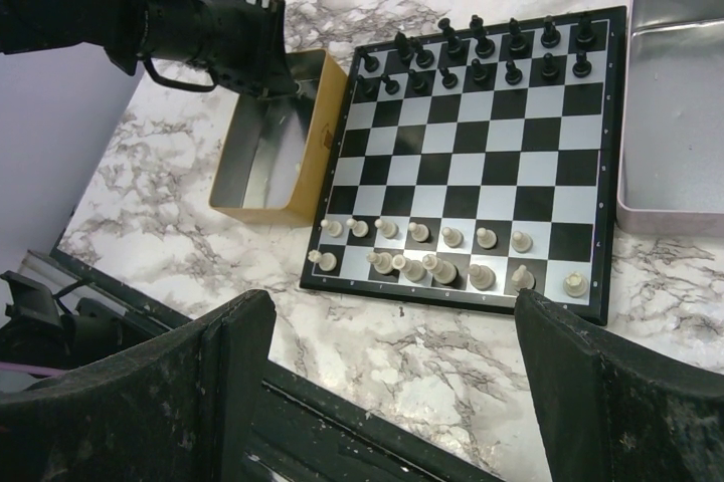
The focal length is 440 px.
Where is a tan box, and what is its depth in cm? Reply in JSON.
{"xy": [276, 151], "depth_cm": 51.9}
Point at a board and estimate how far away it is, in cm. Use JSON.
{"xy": [472, 156], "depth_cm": 39.6}
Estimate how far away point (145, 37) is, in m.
0.328
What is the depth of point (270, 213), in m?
0.442
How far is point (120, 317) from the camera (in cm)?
54.2
